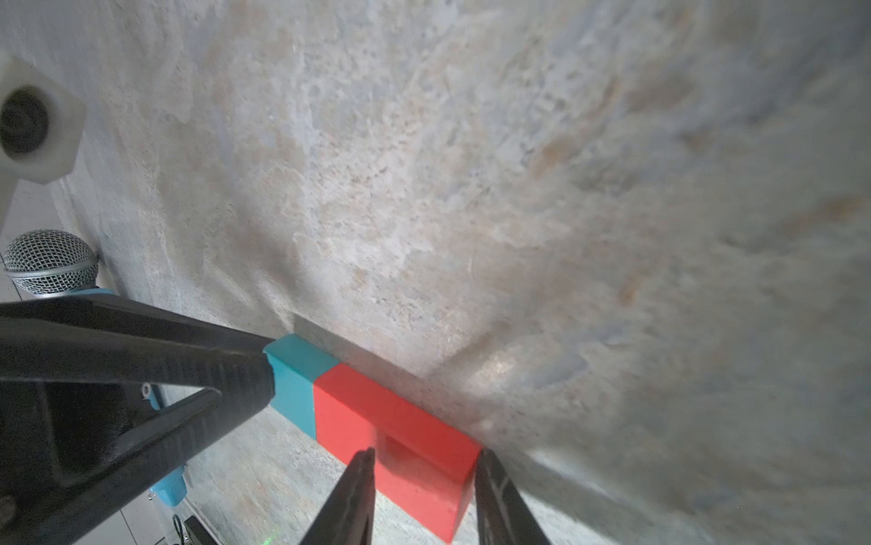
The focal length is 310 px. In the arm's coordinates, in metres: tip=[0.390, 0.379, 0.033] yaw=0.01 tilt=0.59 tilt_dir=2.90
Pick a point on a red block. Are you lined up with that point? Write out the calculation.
Red block: at (391, 410)
Going straight down, the gripper lands at: (425, 460)
Offset right in the picture ≈ -0.017 m
Offset up in the picture ≈ 0.007 m
Picture right, in the arm's axes = (cos(yaw), sin(yaw)) = (cos(0.01), sin(0.01)) = (1.000, 0.010)
Picture up, in the arm's axes = (-sin(yaw), cos(yaw)) = (-0.010, 1.000)
Move = offset right × picture right + offset up × picture up = -0.017 × (1.000, 0.010) + 0.007 × (-0.010, 1.000) = (-0.017, 0.007) m
Target = tip + move = (0.390, 0.379) + (-0.017, 0.007) = (0.373, 0.386) m
Distance to move = √((-0.017)² + 0.007²) = 0.018 m
Lined up (within 0.02 m)? 0.018 < 0.02, so yes
